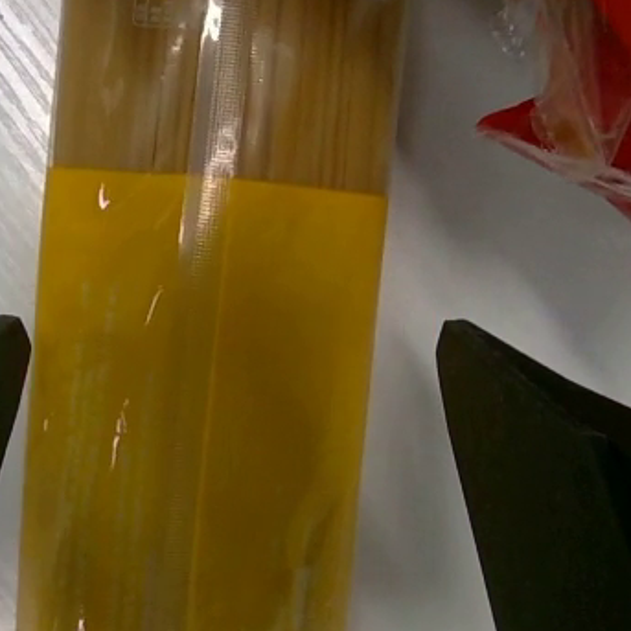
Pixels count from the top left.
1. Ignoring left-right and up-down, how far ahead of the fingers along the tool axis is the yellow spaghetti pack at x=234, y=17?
5.9 centimetres
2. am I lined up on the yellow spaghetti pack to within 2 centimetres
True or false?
False
